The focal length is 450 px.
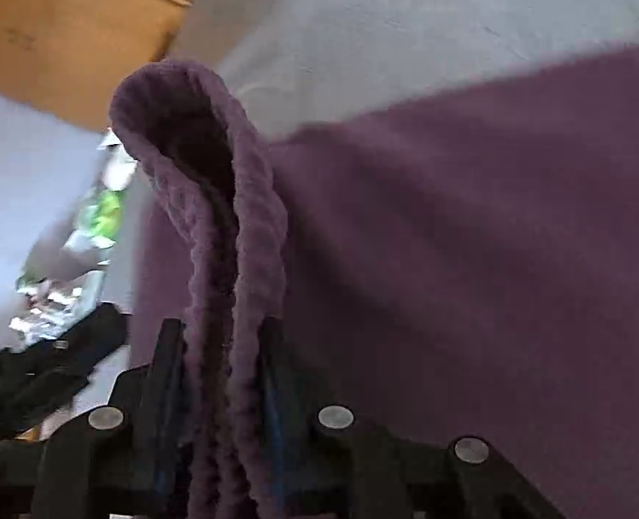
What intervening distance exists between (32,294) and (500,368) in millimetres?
1548

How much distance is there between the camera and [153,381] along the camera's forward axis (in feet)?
0.295

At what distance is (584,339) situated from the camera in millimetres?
109

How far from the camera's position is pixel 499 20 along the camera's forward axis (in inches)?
6.44

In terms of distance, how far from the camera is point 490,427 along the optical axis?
4.83 inches

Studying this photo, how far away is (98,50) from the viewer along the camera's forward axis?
1127mm

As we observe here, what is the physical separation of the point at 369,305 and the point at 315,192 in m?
0.061

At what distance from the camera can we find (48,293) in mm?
1174

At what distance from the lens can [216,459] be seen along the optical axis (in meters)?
0.104

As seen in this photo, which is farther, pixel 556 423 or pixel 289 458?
pixel 556 423

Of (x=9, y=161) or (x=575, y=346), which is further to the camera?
(x=9, y=161)

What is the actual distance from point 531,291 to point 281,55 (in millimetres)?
263

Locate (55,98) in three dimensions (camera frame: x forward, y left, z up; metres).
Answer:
(1.352, 0.944, 0.584)

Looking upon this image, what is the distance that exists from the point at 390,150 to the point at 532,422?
120mm

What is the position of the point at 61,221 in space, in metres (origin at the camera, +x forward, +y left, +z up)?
(1.479, 0.961, 0.131)

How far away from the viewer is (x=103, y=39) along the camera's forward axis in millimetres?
1081

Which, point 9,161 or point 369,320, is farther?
point 9,161

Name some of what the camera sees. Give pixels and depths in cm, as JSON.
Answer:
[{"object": "ribbed hem", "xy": [225, 247], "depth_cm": 12.6}]
